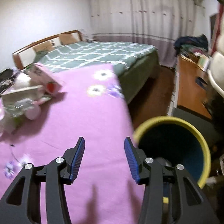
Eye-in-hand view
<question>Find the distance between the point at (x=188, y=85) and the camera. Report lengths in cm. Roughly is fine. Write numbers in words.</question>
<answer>Sixty-five centimetres.</answer>
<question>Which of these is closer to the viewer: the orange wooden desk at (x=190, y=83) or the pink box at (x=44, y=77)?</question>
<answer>The pink box.</answer>
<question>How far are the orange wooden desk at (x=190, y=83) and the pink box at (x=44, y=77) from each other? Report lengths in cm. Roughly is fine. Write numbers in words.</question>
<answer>Ninety-six centimetres.</answer>
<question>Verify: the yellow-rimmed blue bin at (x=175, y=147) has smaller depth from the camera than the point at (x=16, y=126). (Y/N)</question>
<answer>N.</answer>
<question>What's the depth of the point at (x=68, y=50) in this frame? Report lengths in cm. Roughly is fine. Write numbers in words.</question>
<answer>One hundred eighty-four centimetres.</answer>
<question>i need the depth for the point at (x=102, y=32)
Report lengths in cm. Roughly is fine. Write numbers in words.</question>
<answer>Two hundred sixty centimetres.</answer>
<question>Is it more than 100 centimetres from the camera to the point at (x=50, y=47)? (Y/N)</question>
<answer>Y.</answer>
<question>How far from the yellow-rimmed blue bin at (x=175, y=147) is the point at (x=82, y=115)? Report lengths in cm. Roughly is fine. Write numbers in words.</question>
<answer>Thirty-one centimetres.</answer>
